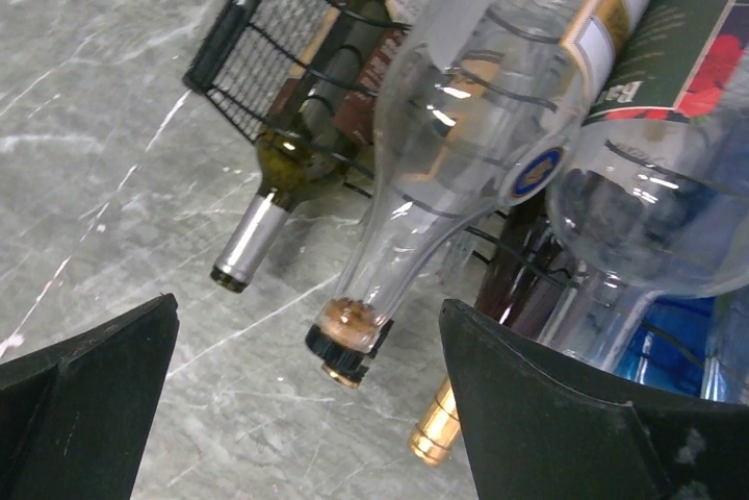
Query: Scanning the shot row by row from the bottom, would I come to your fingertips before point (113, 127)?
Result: yes
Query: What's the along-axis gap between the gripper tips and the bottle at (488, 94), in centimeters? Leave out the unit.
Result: 8.6
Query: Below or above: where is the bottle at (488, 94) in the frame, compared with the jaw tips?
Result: above
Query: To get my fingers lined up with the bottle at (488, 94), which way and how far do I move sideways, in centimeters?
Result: right by 7.3
